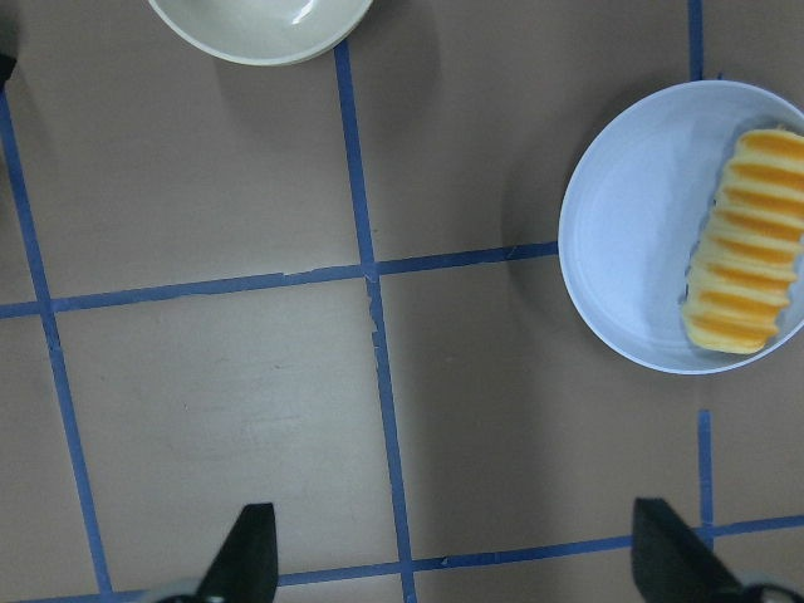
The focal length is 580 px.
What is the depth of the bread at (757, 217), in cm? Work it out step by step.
Real size ≈ 15.1 cm
Edge pixels: (721, 351), (782, 129)
Size in the image = √((782 - 721)² + (351 - 129)²) = 230 px
Distance from the camera = focal length × real size / size in the image = 580 × 15.1 / 230 = 38.1 cm
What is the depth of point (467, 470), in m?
0.45
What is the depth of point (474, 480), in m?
0.45
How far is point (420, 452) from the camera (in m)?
0.45
